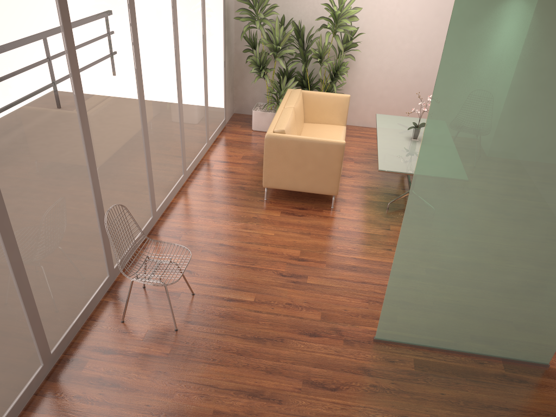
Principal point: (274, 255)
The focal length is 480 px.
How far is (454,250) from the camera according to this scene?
3.22 metres

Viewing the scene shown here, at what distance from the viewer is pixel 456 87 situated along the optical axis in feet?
8.67

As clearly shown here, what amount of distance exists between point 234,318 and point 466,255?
6.01 ft

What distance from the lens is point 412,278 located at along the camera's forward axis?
134 inches

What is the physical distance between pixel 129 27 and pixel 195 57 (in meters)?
1.84

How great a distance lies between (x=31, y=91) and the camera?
9.07 feet

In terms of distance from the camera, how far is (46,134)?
117 inches

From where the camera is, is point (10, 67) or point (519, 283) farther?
point (519, 283)

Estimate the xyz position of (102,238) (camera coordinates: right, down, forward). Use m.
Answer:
(-1.39, -0.13, 3.88)

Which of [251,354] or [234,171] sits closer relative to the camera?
[251,354]

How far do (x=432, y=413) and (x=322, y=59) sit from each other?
506cm

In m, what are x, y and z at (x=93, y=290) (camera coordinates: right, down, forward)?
(-1.46, 0.28, 3.86)

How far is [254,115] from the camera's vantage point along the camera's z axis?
23.8ft

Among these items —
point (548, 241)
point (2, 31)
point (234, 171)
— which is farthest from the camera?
point (234, 171)

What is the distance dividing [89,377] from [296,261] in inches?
83.4

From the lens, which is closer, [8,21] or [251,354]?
[8,21]

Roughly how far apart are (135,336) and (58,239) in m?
0.94

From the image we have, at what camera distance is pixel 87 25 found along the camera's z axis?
10.7 feet

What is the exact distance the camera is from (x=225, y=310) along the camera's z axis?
3991 millimetres

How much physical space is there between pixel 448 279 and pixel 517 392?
97cm

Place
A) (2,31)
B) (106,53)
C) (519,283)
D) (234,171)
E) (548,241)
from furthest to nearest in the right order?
(234,171) → (106,53) → (519,283) → (548,241) → (2,31)

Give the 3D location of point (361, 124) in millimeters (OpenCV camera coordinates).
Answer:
(1420, -2118, 7781)

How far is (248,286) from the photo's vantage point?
4266mm
